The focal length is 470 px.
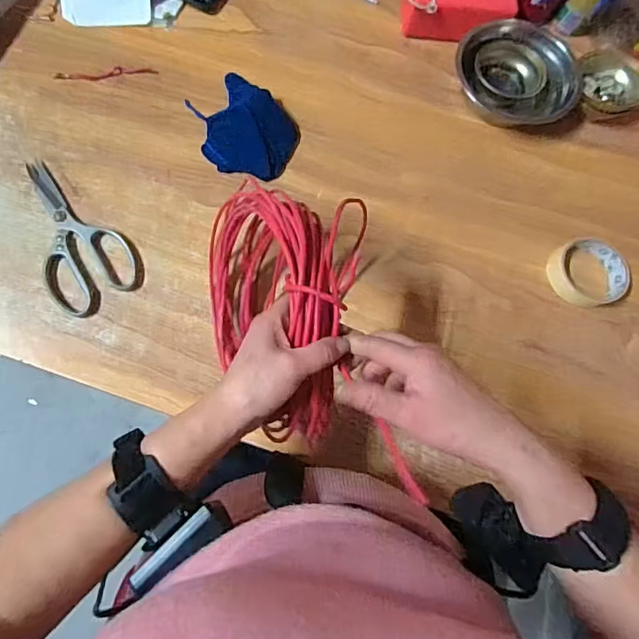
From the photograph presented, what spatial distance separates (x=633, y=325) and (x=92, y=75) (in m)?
0.799

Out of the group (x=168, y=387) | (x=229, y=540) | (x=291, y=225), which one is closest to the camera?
(x=229, y=540)

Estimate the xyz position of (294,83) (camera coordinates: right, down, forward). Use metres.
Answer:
(-0.038, -0.342, 0.631)

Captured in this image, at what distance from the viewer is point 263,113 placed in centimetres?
60.0

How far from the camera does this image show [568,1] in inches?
26.97

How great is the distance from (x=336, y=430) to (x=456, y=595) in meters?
0.253

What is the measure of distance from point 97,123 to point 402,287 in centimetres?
47.3

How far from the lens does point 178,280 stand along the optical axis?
0.569 metres

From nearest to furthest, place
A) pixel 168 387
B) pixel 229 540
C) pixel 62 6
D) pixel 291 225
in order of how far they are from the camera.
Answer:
pixel 229 540
pixel 291 225
pixel 168 387
pixel 62 6

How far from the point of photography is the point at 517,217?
646 mm

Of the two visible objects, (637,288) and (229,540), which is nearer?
(229,540)

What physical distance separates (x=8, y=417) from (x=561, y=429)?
50.84 inches

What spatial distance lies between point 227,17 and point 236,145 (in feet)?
0.809

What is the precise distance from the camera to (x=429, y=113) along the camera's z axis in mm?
654

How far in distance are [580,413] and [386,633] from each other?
46.6 centimetres

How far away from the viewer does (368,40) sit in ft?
2.189

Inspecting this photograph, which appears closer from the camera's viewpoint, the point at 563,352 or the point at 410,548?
the point at 410,548

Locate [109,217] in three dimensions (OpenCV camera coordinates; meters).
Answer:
(-0.272, -0.132, 0.566)

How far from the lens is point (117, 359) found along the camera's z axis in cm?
54.1

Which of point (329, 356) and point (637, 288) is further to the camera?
point (637, 288)

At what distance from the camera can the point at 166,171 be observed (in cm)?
59.4

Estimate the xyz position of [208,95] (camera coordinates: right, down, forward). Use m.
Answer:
(-0.160, -0.321, 0.614)

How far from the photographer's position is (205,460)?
336 mm
